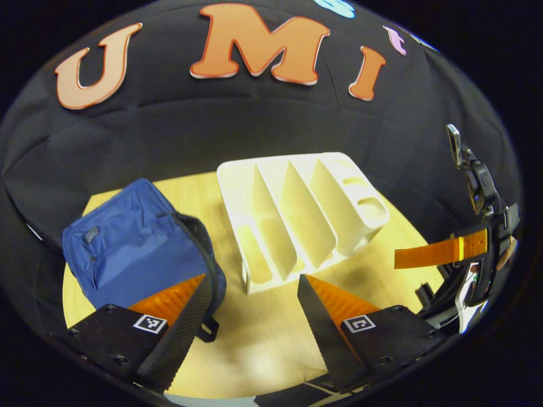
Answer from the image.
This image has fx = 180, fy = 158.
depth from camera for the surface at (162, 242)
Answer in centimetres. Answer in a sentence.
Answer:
From the lens, the surface at (162, 242) is about 30.3 centimetres away.
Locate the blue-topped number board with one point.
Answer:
The camera can't see the blue-topped number board from here.
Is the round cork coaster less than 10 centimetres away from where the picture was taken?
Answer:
I don't see a round cork coaster.
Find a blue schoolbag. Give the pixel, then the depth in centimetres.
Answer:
(132, 243), 28.3 centimetres
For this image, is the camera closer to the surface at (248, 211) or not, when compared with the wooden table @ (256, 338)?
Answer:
No
